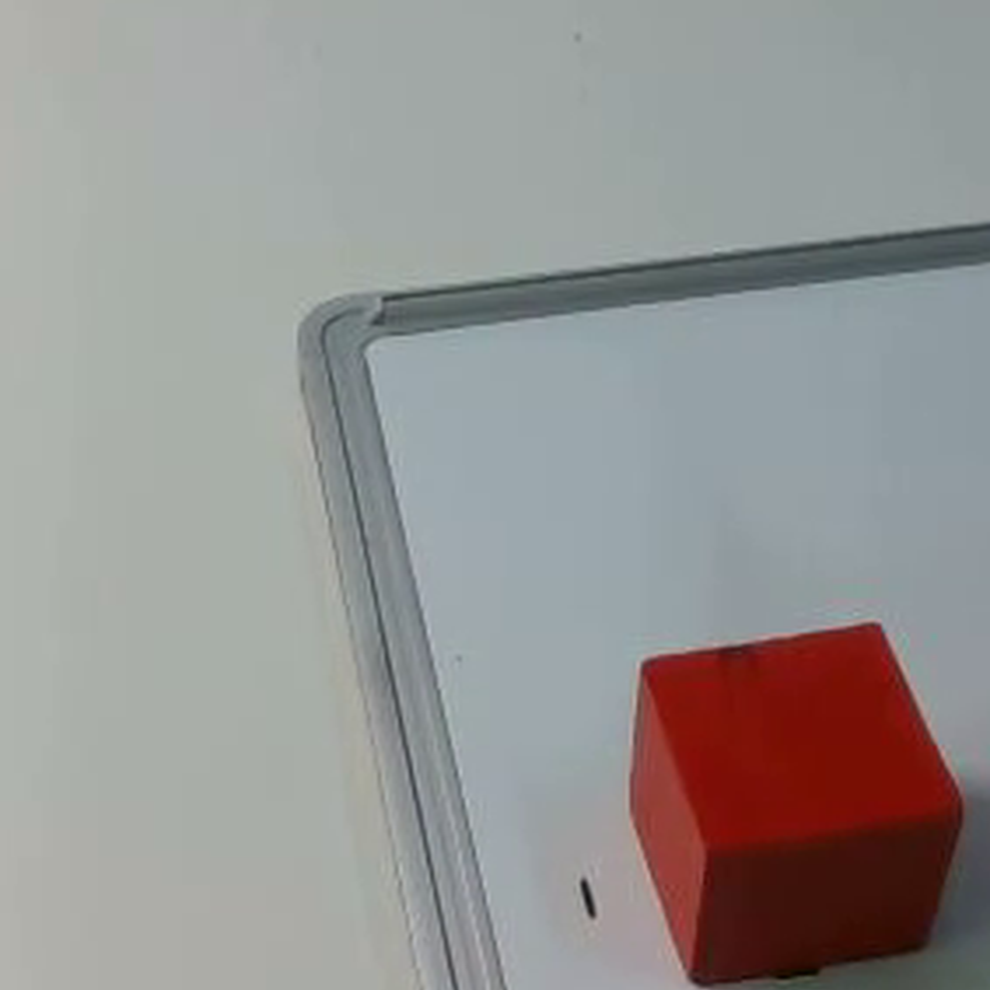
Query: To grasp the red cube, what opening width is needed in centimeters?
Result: Approx. 6.8 centimetres.
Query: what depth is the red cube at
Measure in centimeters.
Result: Approx. 41.0 centimetres.
